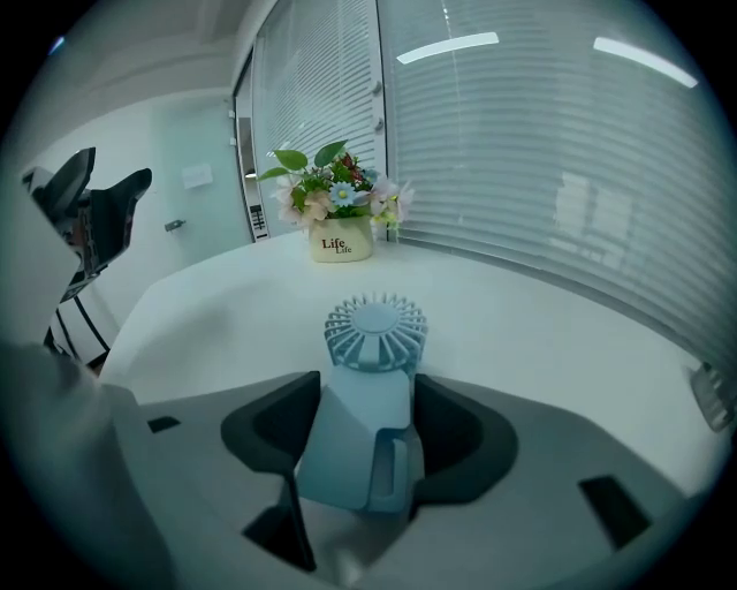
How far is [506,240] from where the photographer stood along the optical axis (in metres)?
0.263

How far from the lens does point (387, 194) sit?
24.2 centimetres

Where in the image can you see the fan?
(359, 433)

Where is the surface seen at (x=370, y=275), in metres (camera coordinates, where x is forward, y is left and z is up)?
(0.259, -0.001, 0.022)

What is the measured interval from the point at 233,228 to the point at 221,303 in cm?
193.5

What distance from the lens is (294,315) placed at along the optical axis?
0.611 ft

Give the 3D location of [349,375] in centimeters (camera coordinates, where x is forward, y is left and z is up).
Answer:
(8.9, 1.1, -4.7)

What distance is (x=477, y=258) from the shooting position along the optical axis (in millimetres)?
314

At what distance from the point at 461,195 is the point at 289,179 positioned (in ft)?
1.001

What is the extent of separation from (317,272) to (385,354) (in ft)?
0.722

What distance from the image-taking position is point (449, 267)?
276 mm

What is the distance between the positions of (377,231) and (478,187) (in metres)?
0.258

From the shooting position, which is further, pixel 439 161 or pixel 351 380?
pixel 439 161

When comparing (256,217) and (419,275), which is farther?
(256,217)

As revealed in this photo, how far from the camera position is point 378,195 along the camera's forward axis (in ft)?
0.801

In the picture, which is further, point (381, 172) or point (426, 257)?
point (381, 172)

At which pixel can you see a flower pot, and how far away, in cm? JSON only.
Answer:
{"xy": [341, 231], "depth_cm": 27.7}

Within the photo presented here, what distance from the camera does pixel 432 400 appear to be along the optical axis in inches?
2.75

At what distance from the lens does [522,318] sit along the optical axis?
0.160 m
